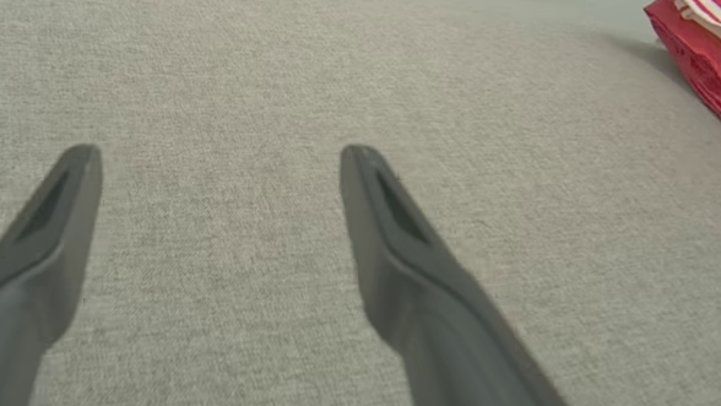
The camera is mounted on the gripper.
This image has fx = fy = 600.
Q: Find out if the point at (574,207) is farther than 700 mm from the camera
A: no
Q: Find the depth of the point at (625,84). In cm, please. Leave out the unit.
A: 41.5
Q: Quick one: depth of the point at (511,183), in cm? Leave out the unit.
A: 27.4
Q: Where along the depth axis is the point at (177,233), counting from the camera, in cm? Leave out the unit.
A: 18.1
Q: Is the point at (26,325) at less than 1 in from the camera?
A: no
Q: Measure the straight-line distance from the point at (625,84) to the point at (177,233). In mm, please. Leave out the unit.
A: 331
